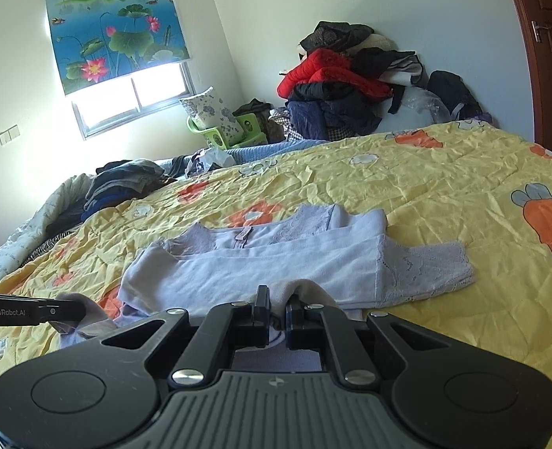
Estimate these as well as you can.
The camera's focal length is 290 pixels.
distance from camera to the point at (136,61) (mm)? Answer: 1998 mm
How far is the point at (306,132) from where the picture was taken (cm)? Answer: 153.8 cm
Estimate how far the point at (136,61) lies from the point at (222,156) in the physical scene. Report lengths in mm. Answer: 1837 mm
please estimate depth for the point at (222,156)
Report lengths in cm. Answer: 97.2 cm
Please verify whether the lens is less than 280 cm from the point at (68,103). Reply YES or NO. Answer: YES
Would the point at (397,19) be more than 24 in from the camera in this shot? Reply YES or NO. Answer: YES
